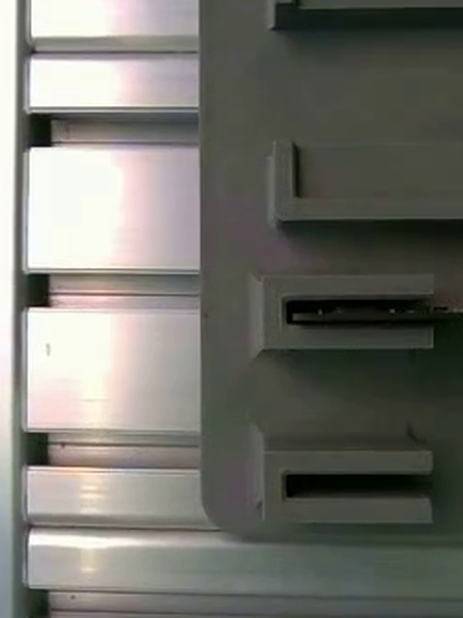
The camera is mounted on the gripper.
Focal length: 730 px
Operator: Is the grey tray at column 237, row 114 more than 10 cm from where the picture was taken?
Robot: yep
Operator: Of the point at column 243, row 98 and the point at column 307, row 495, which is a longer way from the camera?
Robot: point at column 243, row 98
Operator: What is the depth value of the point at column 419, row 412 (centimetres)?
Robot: 17
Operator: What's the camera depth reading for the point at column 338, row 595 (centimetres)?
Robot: 17
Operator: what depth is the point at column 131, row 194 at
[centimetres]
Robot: 18
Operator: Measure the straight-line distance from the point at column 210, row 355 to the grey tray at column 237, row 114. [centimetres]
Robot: 6
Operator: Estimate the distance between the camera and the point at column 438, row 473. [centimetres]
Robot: 17
